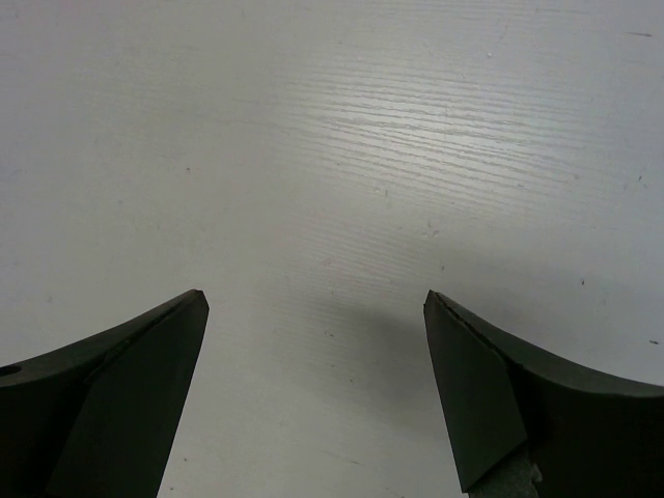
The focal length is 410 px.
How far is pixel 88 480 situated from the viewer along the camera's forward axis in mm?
80

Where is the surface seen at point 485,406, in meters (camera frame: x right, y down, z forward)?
(0.035, 0.035, 0.093)

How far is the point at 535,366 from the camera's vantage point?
3.17 inches

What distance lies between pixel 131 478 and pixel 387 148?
22.3 centimetres

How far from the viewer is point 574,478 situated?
0.209ft

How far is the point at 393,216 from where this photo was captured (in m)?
0.267

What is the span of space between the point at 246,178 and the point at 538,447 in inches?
10.23

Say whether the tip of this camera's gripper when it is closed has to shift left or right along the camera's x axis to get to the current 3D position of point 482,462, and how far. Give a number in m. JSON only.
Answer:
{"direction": "right", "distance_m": 0.042}

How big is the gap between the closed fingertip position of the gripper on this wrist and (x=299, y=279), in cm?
14.3

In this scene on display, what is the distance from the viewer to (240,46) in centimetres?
28.2

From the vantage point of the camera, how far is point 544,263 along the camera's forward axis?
24.5 cm

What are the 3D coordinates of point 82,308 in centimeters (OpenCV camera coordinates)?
(-22.0, 4.7, 35.5)

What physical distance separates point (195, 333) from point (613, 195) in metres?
0.235

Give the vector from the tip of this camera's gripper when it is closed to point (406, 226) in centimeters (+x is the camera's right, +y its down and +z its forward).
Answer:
(5.4, -3.5, 11.6)

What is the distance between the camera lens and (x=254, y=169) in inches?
11.43

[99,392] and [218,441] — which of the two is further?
[218,441]

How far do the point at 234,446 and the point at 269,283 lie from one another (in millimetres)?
141

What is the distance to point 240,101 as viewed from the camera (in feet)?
0.942

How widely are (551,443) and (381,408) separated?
9.22 inches

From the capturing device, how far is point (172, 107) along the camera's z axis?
30.3cm

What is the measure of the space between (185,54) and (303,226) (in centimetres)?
15.4

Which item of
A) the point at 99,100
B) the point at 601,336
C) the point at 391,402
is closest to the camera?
the point at 601,336

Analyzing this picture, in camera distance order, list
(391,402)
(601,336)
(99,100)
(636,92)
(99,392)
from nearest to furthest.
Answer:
(99,392), (636,92), (601,336), (391,402), (99,100)

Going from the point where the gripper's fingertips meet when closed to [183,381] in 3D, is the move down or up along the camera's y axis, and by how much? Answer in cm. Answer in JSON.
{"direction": "down", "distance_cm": 2.3}

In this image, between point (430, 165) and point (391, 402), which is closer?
point (430, 165)

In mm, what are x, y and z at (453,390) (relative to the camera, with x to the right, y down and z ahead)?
(35, 39, 117)

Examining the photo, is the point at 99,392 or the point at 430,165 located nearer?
the point at 99,392
